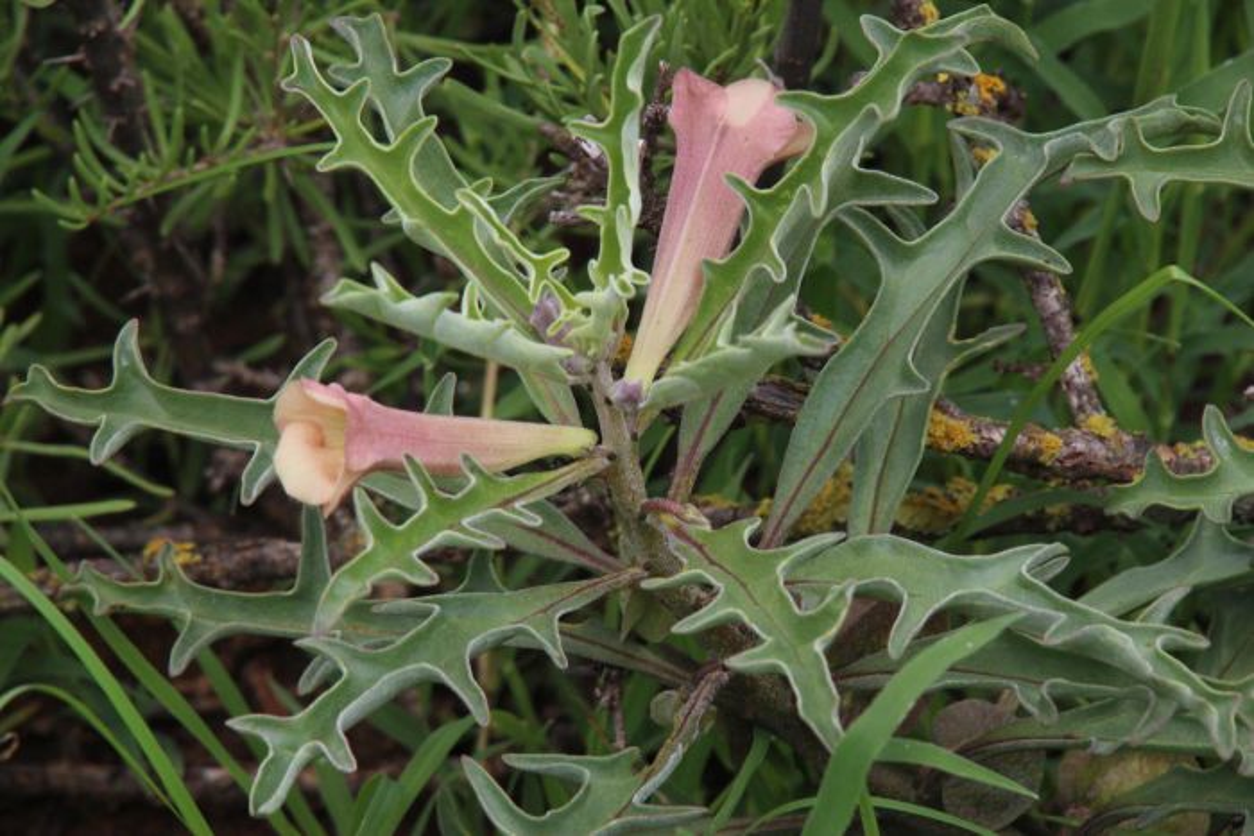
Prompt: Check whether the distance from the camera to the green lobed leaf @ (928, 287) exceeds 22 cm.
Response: Yes.

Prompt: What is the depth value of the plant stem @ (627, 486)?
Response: Depth: 41.3 cm.

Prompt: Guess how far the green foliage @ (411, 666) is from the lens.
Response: Maybe 39.6 cm.

